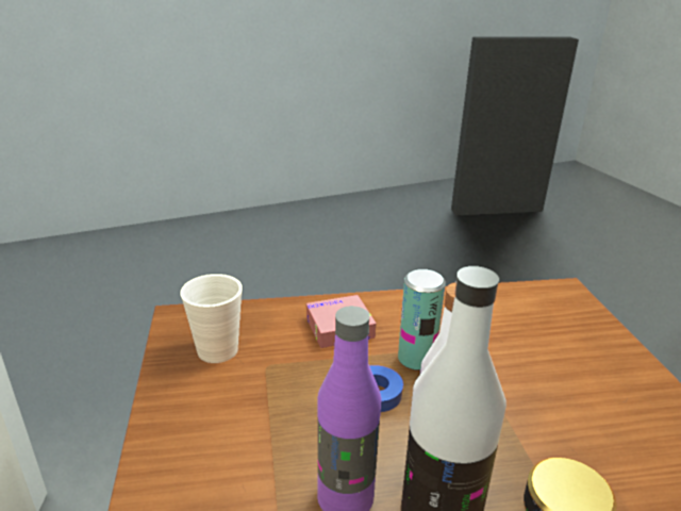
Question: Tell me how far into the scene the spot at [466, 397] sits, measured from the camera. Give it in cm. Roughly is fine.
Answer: 44 centimeters

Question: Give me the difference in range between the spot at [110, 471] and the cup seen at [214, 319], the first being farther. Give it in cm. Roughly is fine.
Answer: 93 centimeters

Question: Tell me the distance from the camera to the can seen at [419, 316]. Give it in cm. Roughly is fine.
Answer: 74 centimeters

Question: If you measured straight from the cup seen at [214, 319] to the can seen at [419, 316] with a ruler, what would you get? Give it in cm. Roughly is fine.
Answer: 27 centimeters

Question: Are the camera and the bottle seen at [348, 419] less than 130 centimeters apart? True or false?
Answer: true

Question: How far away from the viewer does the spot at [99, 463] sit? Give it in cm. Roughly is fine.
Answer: 170 centimeters

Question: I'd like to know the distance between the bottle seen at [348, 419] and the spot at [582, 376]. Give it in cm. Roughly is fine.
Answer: 42 centimeters

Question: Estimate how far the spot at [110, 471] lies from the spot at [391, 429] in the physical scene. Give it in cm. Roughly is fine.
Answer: 130 centimeters

